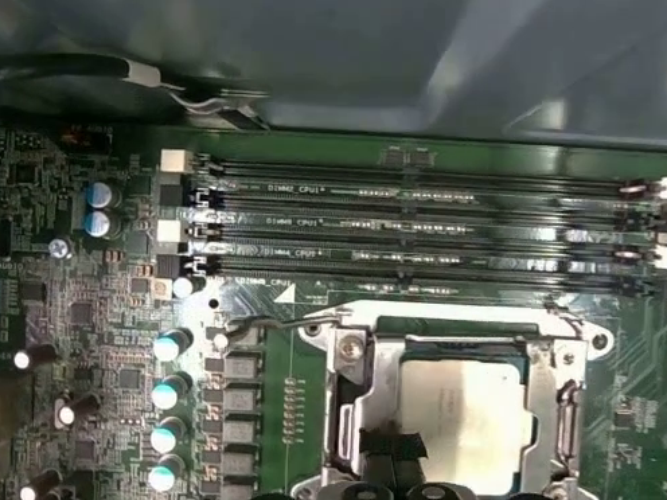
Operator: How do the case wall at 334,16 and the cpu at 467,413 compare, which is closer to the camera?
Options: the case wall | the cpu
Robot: the case wall
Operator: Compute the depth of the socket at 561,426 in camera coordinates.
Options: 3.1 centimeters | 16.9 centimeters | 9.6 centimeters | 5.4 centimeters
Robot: 16.9 centimeters
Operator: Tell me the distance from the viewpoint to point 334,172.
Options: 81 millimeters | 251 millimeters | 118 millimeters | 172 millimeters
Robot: 172 millimeters
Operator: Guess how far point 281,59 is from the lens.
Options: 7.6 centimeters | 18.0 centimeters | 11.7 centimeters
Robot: 11.7 centimeters
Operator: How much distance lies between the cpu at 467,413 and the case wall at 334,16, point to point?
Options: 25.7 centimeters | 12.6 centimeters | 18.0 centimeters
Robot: 12.6 centimeters
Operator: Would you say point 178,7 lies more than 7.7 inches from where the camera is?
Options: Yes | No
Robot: No
